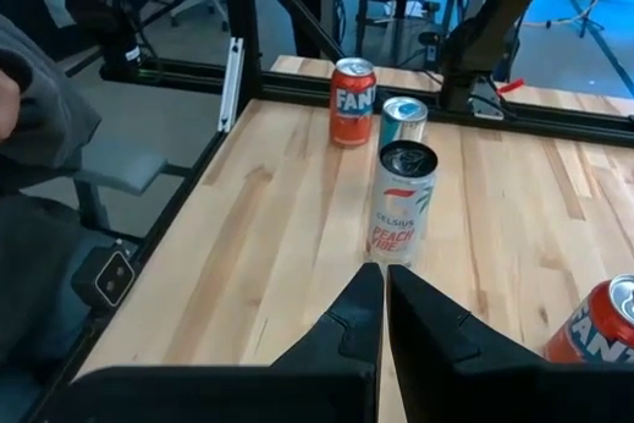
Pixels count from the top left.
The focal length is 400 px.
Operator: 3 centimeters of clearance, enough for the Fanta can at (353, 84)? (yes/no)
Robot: no
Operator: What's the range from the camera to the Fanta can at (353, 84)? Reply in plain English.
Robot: Close to 55.2 centimeters.
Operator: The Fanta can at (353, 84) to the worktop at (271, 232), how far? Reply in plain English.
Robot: Estimated: 23.5 centimeters.
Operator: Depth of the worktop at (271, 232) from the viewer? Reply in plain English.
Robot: 49.2 centimeters or so.
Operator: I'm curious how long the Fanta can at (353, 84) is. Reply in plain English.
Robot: About 12.9 centimeters.
